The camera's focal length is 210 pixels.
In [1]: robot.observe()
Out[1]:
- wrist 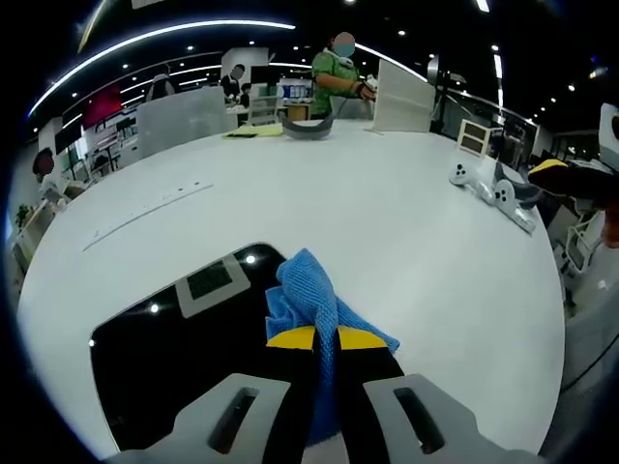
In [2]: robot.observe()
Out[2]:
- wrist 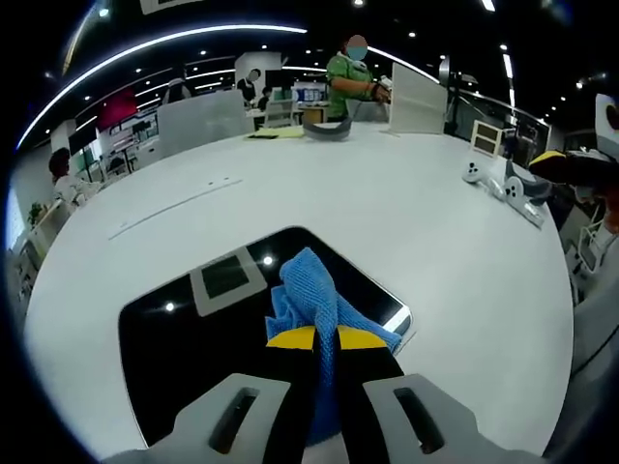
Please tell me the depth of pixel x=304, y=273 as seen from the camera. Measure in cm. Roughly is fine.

13 cm

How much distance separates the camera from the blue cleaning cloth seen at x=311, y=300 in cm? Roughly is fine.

11 cm

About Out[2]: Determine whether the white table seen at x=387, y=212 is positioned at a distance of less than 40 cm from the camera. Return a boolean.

true

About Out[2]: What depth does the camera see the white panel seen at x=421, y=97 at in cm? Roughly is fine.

83 cm

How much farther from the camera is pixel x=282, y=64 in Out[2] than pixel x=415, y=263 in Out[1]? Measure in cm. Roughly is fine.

404 cm

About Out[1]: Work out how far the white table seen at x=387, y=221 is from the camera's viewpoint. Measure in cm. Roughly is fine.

25 cm

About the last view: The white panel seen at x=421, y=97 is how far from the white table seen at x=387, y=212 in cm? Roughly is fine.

103 cm

